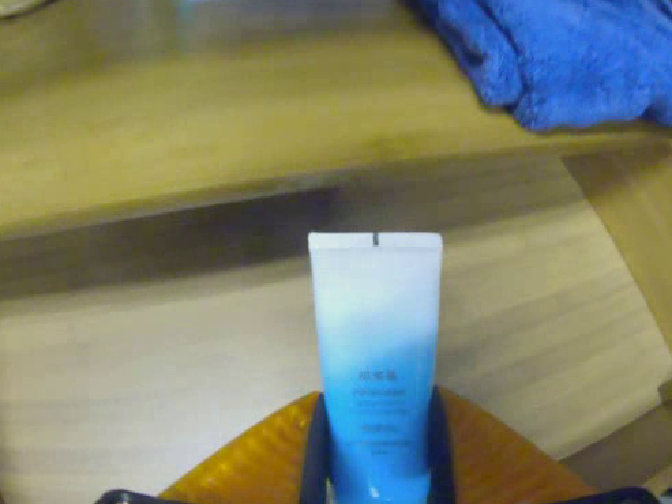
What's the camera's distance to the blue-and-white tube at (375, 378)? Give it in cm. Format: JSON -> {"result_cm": 12.5}
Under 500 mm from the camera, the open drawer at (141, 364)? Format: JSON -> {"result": true}
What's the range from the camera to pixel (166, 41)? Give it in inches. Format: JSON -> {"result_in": 8.9}
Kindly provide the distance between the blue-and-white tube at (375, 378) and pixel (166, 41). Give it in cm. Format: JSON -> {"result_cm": 24.1}
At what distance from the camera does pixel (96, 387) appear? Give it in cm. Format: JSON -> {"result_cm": 24.3}
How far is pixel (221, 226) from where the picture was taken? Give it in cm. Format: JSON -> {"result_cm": 30.4}
